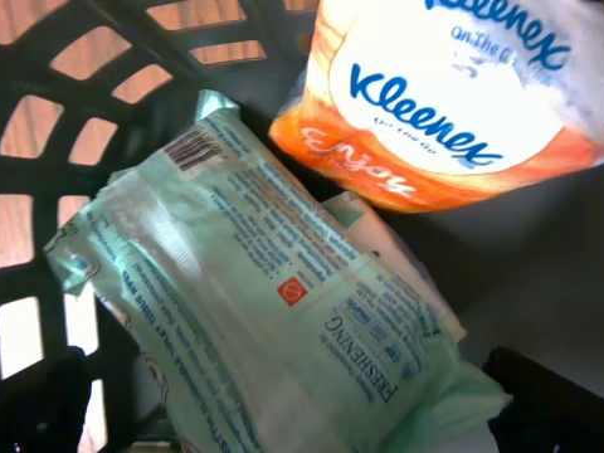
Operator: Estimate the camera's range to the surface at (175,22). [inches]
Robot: 4 in
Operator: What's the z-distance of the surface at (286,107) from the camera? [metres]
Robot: 0.11 m
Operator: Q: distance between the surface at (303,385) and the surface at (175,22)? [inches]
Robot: 4 in
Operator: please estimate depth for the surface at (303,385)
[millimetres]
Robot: 82 mm
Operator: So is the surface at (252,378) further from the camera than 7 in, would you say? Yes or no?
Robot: no
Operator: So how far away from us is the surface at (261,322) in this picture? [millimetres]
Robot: 88 mm
